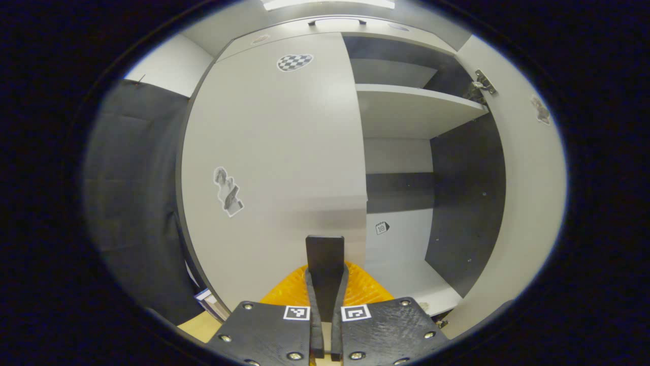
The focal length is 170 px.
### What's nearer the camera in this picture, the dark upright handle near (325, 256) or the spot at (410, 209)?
The dark upright handle near (325, 256).

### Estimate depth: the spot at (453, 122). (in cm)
22.6 centimetres.

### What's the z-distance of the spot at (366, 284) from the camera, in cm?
8.8 centimetres.

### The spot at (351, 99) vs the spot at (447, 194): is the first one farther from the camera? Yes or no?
No.

